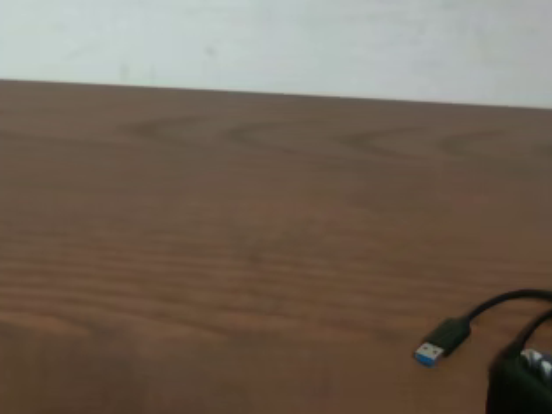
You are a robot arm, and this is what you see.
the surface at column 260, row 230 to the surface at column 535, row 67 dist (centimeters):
39.7
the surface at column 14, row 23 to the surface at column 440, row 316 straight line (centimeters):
47.5
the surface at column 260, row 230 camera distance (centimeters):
40.7
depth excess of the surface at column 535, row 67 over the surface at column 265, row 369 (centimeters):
31.6
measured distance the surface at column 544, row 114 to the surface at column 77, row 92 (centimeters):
50.8
